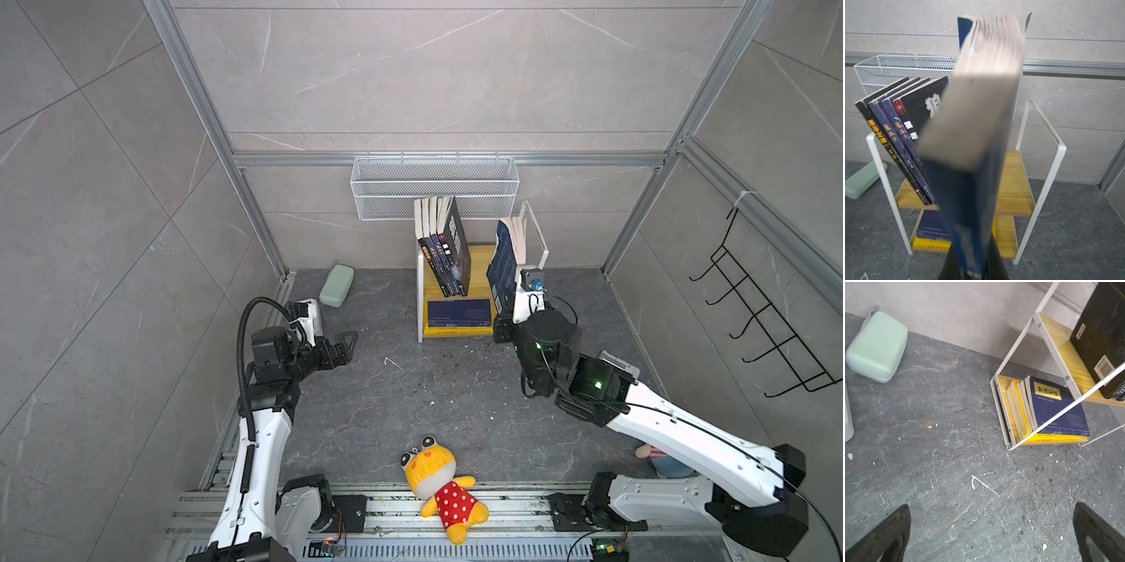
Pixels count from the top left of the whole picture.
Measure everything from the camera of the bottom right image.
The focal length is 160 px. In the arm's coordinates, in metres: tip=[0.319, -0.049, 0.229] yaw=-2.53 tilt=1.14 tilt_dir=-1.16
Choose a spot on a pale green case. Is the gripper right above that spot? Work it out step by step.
Pale green case: pixel (876, 346)
Spot straight below the gripper: (933, 538)
Offset right in the image ~ -0.174 m
Offset up in the image ~ 0.286 m
Image right, in the arm's axes = (cos(yaw), sin(yaw)) = (cos(-2.53), sin(-2.53)) = (-0.819, -0.574)
Image up, in the arm's axes = (-sin(yaw), cos(yaw)) = (0.574, -0.819)
Move = offset right * image right + offset up * image up = -0.174 * (-0.819, -0.574) + 0.286 * (0.574, -0.819) = (0.307, -0.134) m
Goal = tip + move = (0.319, -0.049) + (0.307, -0.134) = (0.626, -0.183) m
Distance to move = sqrt(0.307**2 + (-0.134)**2) = 0.335 m
Lined up (within 0.02 m)? 0.335 >= 0.02, so no
